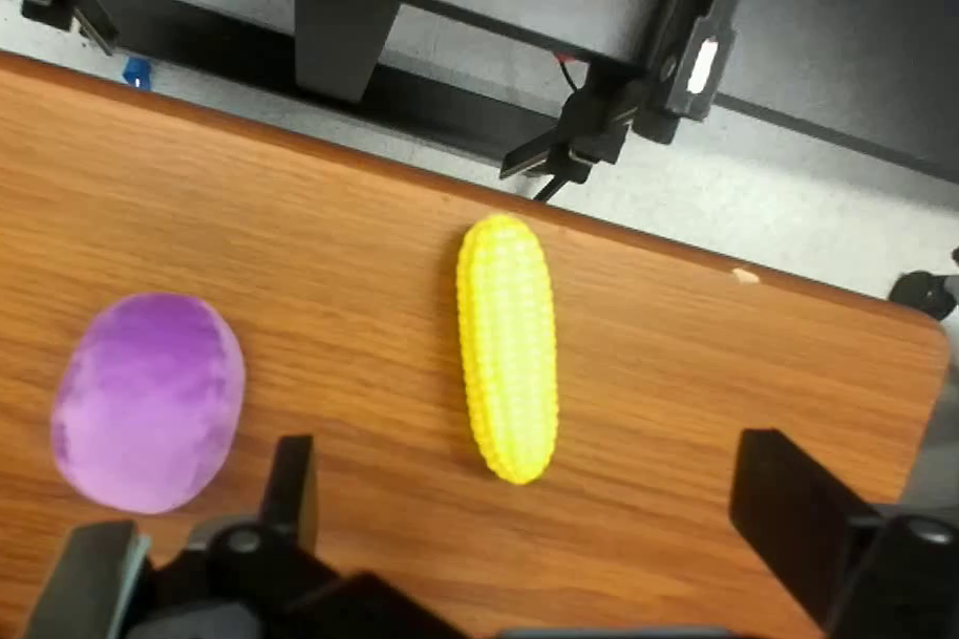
(1) how long is the corn at [509, 348] actually, not in the image
Give it in centimeters.
Solution: 9.9 cm.
(2) I want to know how far the corn at [509, 348] is from the camera. Give it in centimeters.
Solution: 27.0 cm.
(3) Judging by the image, how wide do you think the corn at [509, 348] is, in centimeters?
Solution: 3.5 cm.
